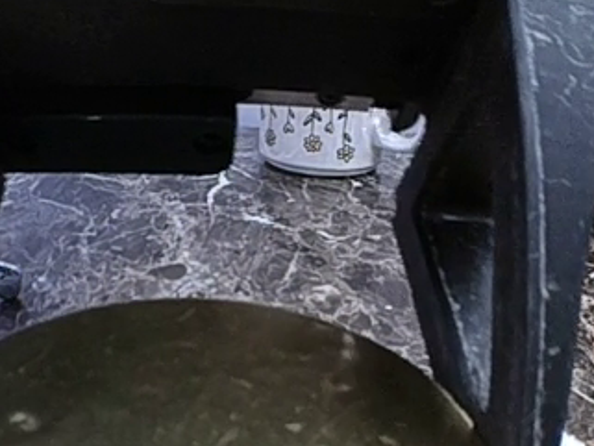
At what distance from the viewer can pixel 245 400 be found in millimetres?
85

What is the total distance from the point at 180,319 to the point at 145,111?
0.041 metres

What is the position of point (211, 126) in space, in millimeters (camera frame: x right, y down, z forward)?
(-16, -19, 121)

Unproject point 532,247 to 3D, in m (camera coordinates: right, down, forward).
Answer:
(0.030, 0.002, 0.077)

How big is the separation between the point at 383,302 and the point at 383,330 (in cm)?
2.3

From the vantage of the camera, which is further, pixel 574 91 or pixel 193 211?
pixel 193 211

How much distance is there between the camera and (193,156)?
0.414 feet

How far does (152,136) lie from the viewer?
0.396 ft

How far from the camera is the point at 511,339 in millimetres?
80

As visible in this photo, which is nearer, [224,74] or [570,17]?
[570,17]

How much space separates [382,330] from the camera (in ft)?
0.778

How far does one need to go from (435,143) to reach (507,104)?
0.090 ft

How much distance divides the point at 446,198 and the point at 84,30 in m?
0.071

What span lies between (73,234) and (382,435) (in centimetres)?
25.7

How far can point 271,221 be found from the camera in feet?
1.101

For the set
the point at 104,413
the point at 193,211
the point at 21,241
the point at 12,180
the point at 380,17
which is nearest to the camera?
the point at 104,413

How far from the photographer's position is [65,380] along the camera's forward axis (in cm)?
8.4

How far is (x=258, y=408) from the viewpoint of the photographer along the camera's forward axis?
84 millimetres

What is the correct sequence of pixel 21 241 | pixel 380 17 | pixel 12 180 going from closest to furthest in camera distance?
pixel 380 17 → pixel 21 241 → pixel 12 180

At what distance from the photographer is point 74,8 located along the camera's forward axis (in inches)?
3.82

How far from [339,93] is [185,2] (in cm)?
3.8

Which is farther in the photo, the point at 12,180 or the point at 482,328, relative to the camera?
the point at 12,180

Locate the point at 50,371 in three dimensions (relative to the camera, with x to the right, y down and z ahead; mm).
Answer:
(-35, 21, 85)
